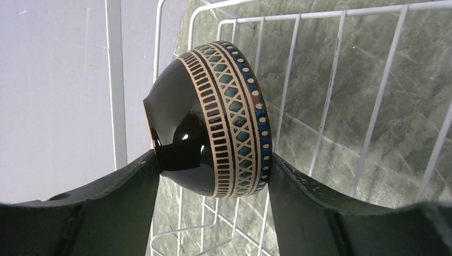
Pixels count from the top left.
Operator: How far am I from the brown bowl at pixel 213,122, measured at the fingertips, in centimetres? Format: JSON
Robot: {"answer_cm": 3.7}
